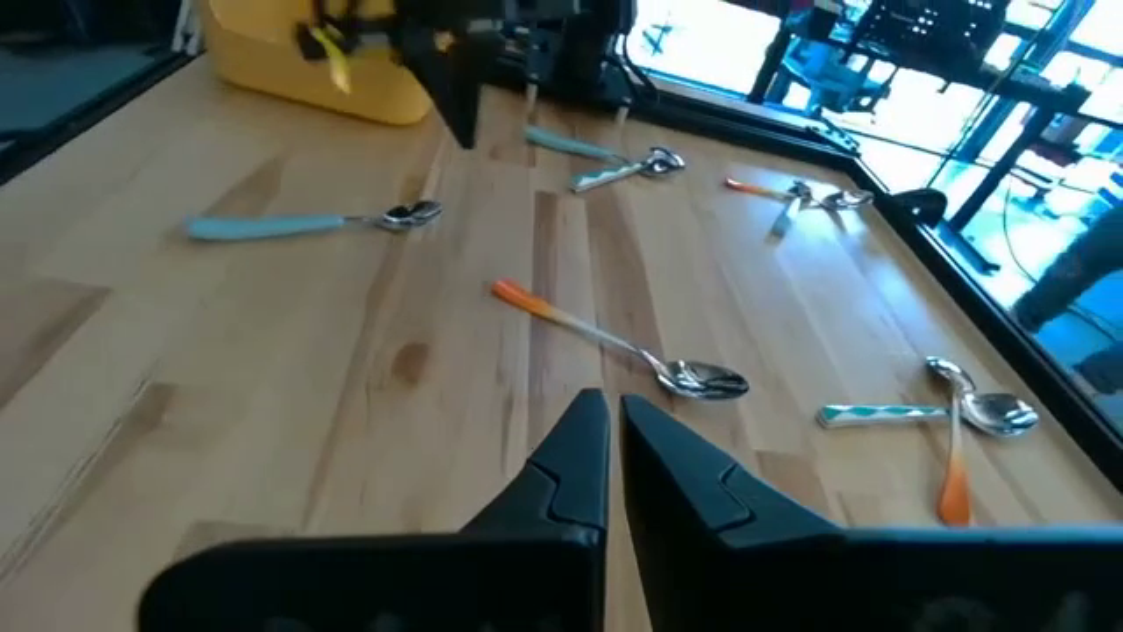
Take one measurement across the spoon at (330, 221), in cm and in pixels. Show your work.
Real size ≈ 15.7 cm
Opposite edges: (186, 233), (438, 213)
Size in pixels = √((438 − 186)² + (233 − 213)²) = 253 px
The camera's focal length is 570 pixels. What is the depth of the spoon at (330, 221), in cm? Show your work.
Depth = focal length × real size / size in pixels = 570 × 15.7 / 253 = 35.4 cm
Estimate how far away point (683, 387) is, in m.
0.34
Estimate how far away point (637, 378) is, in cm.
34.6
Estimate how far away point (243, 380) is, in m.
0.27
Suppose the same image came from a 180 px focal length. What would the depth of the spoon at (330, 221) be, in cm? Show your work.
Depth = focal length × real size / size in pixels = 180 × 15.7 / 253 = 11.2 cm
